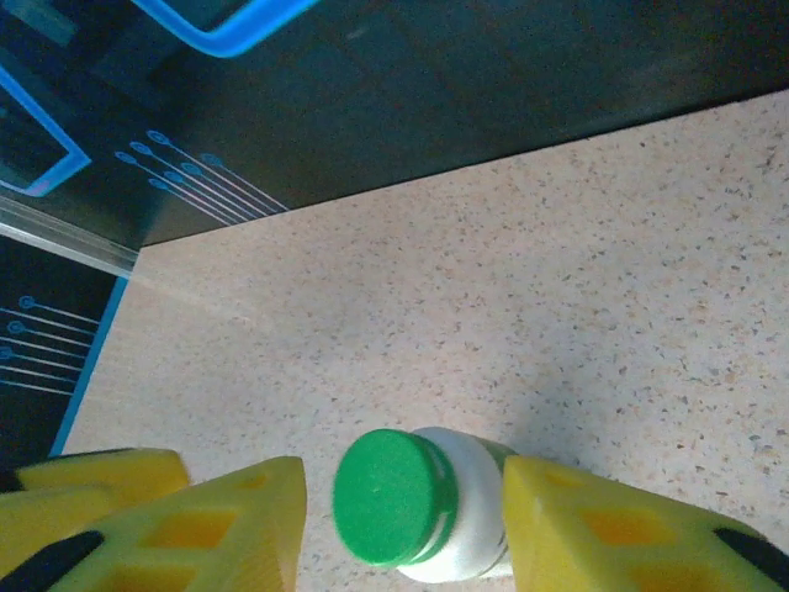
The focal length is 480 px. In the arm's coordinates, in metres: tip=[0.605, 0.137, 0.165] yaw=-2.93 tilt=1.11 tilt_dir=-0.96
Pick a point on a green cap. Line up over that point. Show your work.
Green cap: pixel (396, 486)
Spot straight below the gripper: (628, 524)
Error right in the picture ≈ -0.035 m
Error up in the picture ≈ 0.008 m
Picture right, in the arm's axes = (cos(yaw), sin(yaw)) = (cos(-2.93), sin(-2.93)) = (-0.978, -0.210)
Picture up, in the arm's axes = (-sin(yaw), cos(yaw)) = (0.210, -0.978)
Move = error right · picture right + error up · picture up = -0.035 · (-0.978, -0.210) + 0.008 · (0.210, -0.978) = (0.036, 0.000) m
Goal = tip + move = (0.605, 0.137) + (0.036, 0.000) = (0.641, 0.137) m
Distance to move = √(0.036² + 0.000²) = 0.036 m
Lined up to begin with (within 0.02 m)? 0.036 ≥ 0.02, so no
